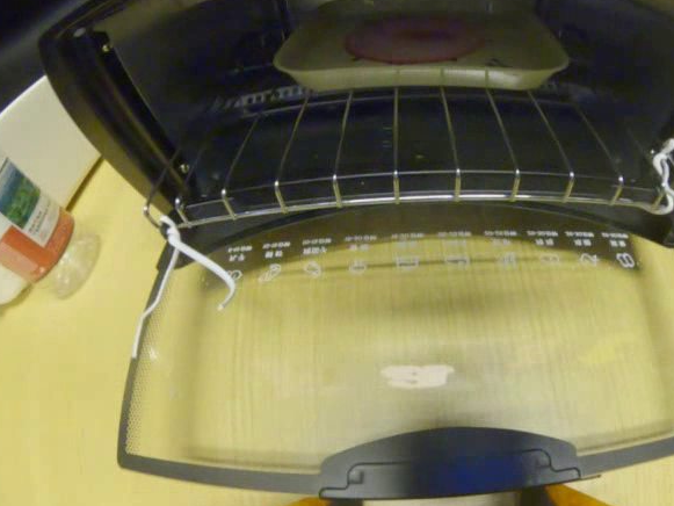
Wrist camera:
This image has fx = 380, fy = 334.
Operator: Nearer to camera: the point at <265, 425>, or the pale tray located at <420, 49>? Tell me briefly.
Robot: It's the point at <265, 425>.
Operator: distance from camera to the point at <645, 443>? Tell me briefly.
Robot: Around 10.6 cm.
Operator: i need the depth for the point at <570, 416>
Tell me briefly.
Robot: Its depth is about 12.9 cm.
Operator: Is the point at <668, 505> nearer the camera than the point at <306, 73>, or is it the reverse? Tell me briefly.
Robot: The point at <668, 505> is closer to the camera.
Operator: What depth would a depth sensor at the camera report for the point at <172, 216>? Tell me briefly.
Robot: It's roughly 19.0 cm from the lens.
